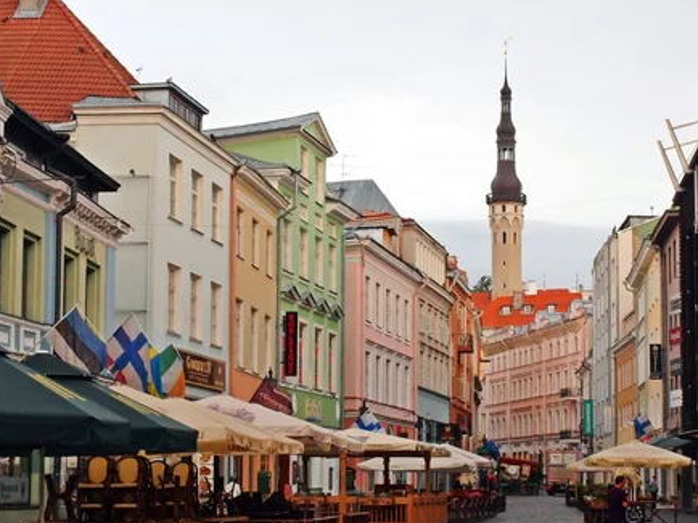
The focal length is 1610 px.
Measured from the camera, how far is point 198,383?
4071 cm

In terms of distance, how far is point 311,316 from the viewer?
55125 millimetres

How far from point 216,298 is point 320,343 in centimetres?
1354

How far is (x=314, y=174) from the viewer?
5593 centimetres

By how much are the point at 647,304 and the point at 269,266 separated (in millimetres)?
29640

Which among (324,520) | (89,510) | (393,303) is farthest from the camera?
(393,303)

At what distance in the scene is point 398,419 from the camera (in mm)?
69983

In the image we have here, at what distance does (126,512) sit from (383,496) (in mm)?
18284

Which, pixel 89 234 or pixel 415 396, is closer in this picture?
pixel 89 234

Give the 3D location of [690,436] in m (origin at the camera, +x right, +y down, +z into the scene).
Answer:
(8.24, 4.23, 38.83)

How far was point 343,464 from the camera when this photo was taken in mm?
36991

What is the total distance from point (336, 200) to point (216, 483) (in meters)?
30.5

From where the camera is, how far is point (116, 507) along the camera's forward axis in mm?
21327

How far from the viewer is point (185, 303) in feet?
132

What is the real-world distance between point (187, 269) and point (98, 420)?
1016 inches

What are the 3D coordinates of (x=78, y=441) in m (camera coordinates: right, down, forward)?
(-2.44, 1.62, 14.51)

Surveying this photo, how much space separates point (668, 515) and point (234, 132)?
64.4 feet

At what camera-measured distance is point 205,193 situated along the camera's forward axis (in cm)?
4195

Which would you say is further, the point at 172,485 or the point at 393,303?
the point at 393,303

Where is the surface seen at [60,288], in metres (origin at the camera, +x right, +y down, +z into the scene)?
(-5.46, 0.52, 30.53)

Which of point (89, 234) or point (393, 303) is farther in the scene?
point (393, 303)

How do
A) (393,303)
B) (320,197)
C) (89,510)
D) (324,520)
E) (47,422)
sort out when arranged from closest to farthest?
(47,422)
(89,510)
(324,520)
(320,197)
(393,303)

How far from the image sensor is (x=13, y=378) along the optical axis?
1475 centimetres
